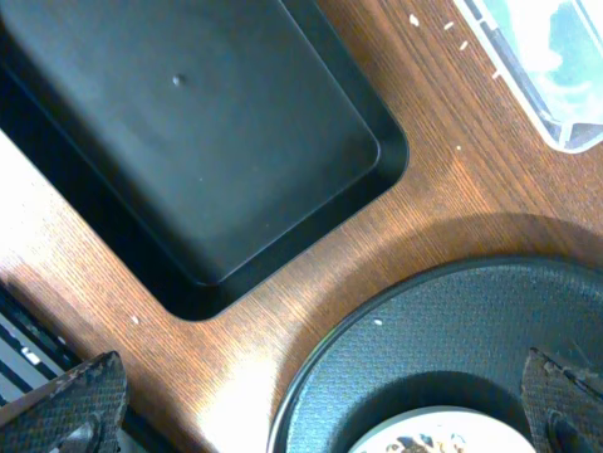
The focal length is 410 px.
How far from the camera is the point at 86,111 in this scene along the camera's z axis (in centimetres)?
28.4

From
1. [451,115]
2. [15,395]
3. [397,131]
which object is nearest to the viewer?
[397,131]

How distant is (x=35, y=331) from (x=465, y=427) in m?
0.338

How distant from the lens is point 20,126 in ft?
0.877

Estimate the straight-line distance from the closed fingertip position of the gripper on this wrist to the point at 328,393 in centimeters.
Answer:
25.5

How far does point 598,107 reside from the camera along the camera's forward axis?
9.34 inches

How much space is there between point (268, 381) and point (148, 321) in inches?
4.09

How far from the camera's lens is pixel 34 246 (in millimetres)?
304

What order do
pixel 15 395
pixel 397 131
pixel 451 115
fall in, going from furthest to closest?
1. pixel 15 395
2. pixel 451 115
3. pixel 397 131

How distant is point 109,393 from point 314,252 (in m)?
0.222

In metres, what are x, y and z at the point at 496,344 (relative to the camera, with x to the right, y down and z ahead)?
(0.160, 0.096, 0.321)

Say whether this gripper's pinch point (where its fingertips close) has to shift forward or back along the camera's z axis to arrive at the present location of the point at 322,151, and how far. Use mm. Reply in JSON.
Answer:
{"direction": "forward", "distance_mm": 194}

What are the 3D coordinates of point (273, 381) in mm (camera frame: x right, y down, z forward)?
(-22, 125, 329)

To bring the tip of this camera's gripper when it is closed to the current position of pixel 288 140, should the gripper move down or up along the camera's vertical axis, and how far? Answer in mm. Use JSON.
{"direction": "up", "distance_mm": 94}

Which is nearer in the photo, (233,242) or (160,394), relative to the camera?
(233,242)

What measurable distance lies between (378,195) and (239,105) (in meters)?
0.114

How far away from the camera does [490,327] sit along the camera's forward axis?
318mm

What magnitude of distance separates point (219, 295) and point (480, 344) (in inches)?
8.29

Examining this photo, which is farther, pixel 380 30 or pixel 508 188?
pixel 508 188

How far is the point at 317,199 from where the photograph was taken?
0.972 feet

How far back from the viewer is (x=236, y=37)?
27.4 cm

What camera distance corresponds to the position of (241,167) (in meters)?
0.292

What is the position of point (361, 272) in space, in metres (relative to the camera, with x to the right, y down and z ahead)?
(0.046, 0.035, 0.310)

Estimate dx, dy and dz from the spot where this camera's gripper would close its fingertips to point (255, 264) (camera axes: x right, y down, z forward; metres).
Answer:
(-0.038, -0.006, 0.205)

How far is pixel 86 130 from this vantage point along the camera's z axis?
286 millimetres

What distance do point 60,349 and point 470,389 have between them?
12.75 inches

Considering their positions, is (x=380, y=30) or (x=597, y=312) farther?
(x=597, y=312)
